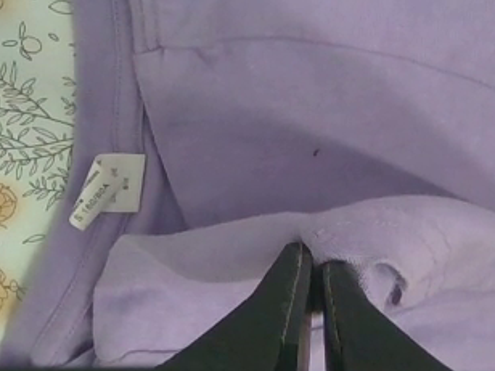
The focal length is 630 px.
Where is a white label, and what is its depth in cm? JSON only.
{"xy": [111, 188], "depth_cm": 25.7}
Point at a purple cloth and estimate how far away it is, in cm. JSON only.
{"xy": [310, 39], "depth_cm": 26.1}
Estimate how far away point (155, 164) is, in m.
0.260
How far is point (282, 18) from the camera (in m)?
0.256
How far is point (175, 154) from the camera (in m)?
0.258
